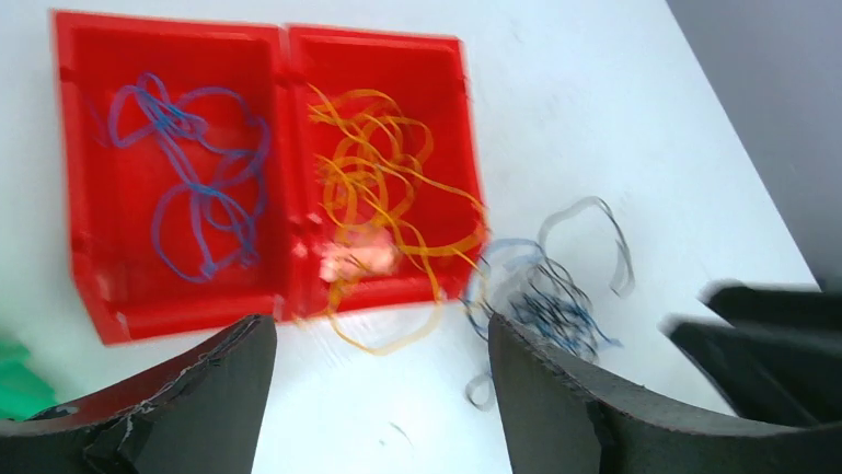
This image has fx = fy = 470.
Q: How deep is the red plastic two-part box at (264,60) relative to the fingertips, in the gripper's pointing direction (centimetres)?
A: ~20.3 centimeters
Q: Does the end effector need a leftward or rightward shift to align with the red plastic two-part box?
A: left
